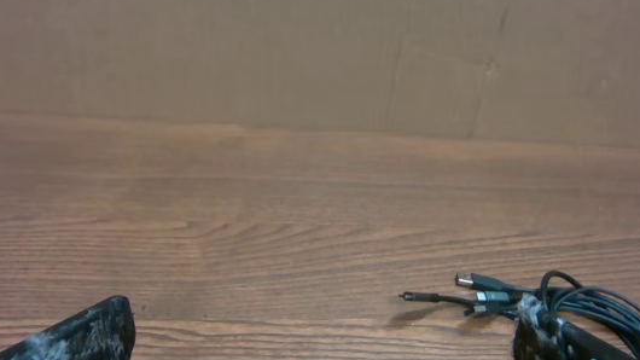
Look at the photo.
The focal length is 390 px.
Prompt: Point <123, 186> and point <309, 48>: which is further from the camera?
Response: point <309, 48>

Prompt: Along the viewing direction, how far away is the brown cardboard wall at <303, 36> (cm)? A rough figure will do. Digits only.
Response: 54

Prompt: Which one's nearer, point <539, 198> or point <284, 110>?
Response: point <539, 198>

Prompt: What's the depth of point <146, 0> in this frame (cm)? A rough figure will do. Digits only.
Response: 51

